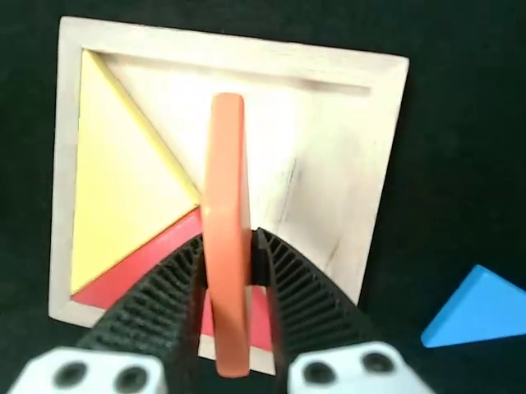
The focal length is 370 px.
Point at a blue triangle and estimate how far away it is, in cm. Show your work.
Location: (481, 308)
Endpoints: (467, 274), (476, 341)
Size in the image = sqrt((476 - 467)**2 + (341 - 274)**2) = 68 px
Physical size ~ 2.4 cm
Distance from the camera = focal length * physical size / size in the image = 370 * 2.4 / 68 = 13.1 cm
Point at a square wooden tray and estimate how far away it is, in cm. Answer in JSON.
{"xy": [231, 48], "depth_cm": 13.3}
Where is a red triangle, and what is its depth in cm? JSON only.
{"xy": [133, 268], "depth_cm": 15.4}
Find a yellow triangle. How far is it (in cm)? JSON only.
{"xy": [124, 198], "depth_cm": 14.8}
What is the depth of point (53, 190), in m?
0.157
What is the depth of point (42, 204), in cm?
15.9
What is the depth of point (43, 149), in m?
0.154
